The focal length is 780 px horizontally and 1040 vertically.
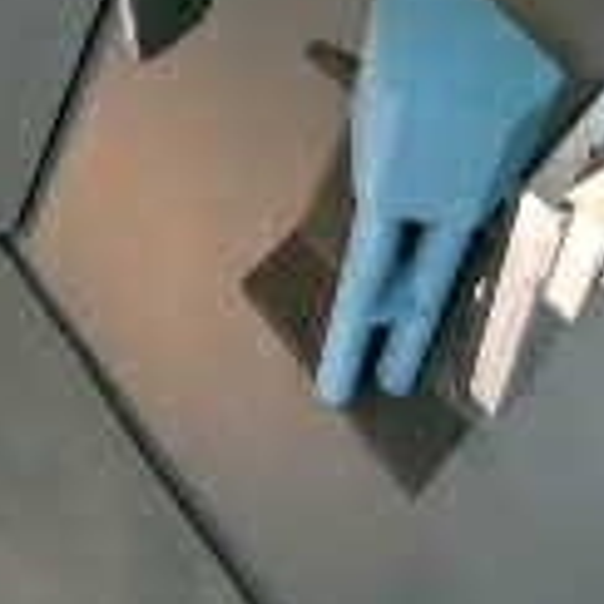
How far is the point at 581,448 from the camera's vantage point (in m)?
0.360

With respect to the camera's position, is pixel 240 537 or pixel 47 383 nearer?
pixel 240 537

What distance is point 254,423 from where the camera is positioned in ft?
1.460

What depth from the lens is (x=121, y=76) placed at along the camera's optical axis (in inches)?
18.75

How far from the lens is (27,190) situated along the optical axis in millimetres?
513

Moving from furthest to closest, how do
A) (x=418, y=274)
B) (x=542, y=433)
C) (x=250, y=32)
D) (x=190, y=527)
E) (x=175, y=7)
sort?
(x=190, y=527) > (x=250, y=32) > (x=542, y=433) > (x=418, y=274) > (x=175, y=7)

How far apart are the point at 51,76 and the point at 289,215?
176mm

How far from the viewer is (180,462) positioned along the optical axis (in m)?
0.473

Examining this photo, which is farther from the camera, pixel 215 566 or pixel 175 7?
pixel 215 566

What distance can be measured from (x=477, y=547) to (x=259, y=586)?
134 millimetres

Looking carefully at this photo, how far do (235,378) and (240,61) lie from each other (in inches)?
5.34

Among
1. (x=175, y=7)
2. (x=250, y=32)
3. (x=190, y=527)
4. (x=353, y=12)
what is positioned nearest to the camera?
(x=175, y=7)

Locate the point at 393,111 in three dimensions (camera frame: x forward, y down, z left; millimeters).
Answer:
(252, -46, -30)

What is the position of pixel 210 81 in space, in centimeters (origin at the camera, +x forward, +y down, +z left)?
(44.5, -9.5, 5.3)

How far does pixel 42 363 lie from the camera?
496 mm

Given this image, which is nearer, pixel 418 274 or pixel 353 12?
pixel 418 274

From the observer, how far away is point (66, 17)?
0.471 m

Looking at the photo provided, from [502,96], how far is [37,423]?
34.0 cm

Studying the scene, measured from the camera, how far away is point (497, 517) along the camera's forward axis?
14.98 inches

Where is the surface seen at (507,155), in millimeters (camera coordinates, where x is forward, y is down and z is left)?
(265, -37, -70)

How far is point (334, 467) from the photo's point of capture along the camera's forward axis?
422mm

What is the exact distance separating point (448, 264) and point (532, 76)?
0.241 ft

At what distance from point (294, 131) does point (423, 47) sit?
0.165m
